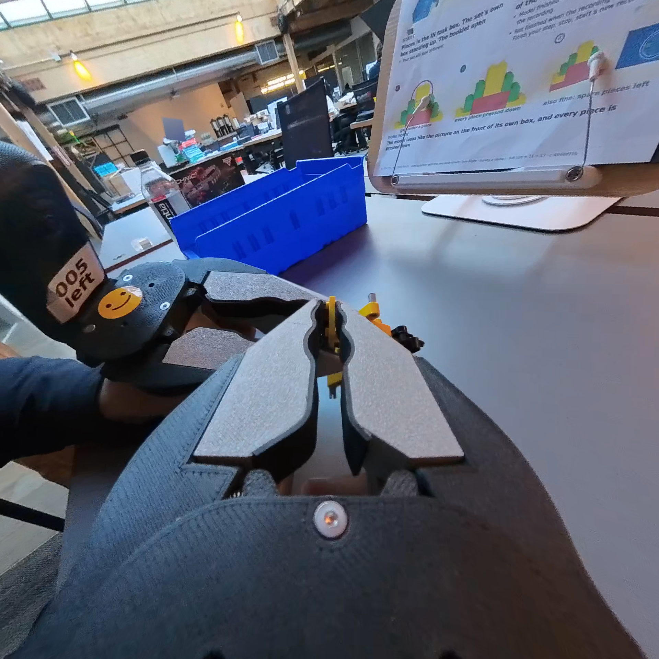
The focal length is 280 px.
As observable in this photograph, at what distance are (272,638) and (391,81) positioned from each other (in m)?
0.502

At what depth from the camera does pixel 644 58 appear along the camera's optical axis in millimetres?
210

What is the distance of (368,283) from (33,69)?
27.004 feet

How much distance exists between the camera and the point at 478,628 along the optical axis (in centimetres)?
3.9

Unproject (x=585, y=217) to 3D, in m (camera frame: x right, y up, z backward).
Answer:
(0.284, 0.124, -0.306)

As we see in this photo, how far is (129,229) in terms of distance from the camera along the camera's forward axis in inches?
45.98

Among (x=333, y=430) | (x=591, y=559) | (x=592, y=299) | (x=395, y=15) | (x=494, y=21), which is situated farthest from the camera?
(x=395, y=15)

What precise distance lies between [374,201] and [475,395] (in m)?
0.478

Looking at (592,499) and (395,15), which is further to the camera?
(395,15)

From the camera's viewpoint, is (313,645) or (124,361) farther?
(124,361)

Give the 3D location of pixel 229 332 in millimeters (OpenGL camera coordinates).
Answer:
(-57, -2, -157)

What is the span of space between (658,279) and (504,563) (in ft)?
1.007

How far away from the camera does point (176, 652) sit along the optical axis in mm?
36

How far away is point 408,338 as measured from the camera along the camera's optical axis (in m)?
0.152

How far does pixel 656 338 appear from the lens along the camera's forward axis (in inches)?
7.40

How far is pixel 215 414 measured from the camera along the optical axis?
0.074m

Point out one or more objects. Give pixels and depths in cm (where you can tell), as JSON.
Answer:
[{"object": "blue plastic bin", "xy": [278, 221], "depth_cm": 38.4}, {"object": "instruction sheet stand", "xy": [499, 89], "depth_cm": 28.0}, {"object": "clear water bottle", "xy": [160, 192]}]

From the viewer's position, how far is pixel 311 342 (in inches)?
4.13
